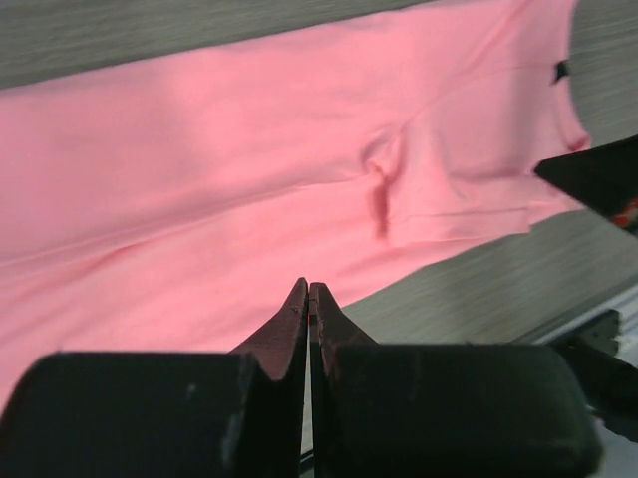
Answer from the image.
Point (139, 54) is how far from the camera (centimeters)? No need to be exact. roughly 24 cm
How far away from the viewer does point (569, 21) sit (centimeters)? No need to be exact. roughly 37 cm
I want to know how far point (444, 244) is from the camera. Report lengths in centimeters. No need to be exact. roughly 36 cm
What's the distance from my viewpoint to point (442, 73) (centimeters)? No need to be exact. roughly 32 cm
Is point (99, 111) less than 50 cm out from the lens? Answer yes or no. yes
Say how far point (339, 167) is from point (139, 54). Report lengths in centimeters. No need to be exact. roughly 15 cm
